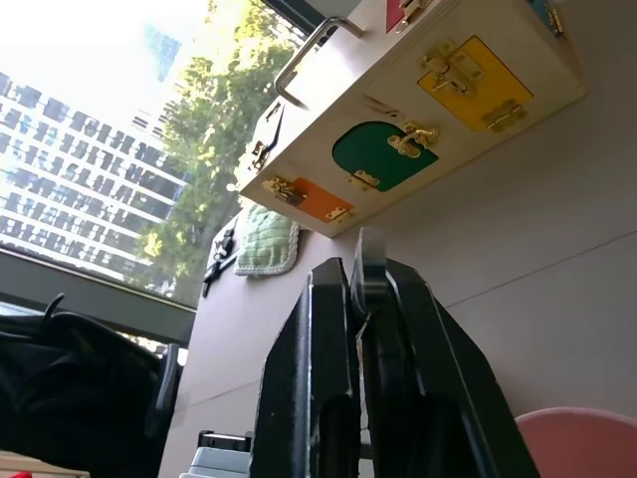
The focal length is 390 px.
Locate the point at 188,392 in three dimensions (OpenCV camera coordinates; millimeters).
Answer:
(-220, 261, 680)

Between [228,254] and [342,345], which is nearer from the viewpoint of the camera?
[342,345]

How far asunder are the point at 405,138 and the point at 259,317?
34.9 centimetres

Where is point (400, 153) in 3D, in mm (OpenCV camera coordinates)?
(68, -70, 316)

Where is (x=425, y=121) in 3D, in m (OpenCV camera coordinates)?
(0.080, -0.088, 0.289)

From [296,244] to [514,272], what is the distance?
28.3 cm

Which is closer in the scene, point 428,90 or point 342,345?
point 342,345

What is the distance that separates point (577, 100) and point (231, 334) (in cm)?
51.7

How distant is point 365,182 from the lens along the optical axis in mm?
354

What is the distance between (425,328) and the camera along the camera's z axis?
2.69 inches

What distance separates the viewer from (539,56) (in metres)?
0.24

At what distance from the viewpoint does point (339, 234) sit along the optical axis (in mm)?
441

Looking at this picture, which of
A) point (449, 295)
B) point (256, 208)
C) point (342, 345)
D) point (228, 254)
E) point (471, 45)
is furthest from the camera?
point (228, 254)

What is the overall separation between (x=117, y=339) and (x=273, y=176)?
607 mm

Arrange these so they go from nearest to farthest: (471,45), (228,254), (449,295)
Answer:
(471,45), (449,295), (228,254)

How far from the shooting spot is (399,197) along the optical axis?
0.37 meters

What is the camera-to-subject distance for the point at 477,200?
31.3 centimetres

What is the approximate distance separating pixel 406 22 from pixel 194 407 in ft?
2.01

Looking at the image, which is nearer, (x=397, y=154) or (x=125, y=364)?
(x=397, y=154)

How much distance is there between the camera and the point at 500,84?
0.26m

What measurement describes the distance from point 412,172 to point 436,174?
21mm

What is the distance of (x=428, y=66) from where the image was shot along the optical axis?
9.67 inches

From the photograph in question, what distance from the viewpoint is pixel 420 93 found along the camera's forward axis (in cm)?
26.8
